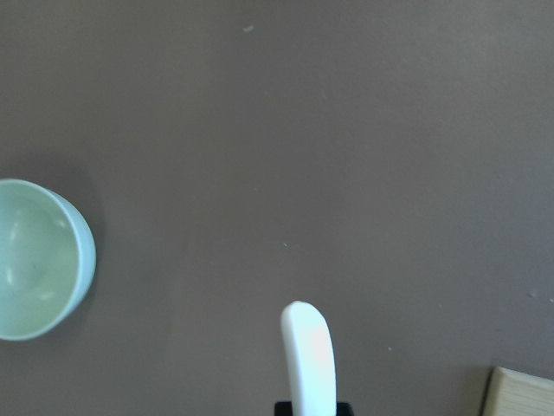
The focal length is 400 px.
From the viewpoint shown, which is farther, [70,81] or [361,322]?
[70,81]

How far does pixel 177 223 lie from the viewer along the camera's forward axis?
1.215 ft

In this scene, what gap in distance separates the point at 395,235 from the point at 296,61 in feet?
0.57

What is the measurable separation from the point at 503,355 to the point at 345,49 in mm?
290

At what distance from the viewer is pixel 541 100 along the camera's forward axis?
0.33 m

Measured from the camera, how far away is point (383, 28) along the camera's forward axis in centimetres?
34.6

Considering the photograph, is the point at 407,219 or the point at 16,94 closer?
the point at 407,219

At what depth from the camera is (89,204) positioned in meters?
0.38

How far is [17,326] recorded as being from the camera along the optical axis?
0.35m

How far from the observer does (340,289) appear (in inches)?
13.77

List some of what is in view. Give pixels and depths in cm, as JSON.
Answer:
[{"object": "spoon", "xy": [307, 354], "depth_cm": 13.3}]

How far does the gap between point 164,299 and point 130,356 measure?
0.212 feet

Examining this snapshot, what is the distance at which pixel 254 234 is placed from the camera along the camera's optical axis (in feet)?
1.18

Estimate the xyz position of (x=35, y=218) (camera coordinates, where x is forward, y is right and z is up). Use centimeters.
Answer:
(38.1, -23.1, -1.2)

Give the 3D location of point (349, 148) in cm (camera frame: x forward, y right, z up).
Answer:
(34.9, 6.2, 5.1)

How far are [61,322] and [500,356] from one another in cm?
39.7

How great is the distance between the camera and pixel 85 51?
1.270 ft
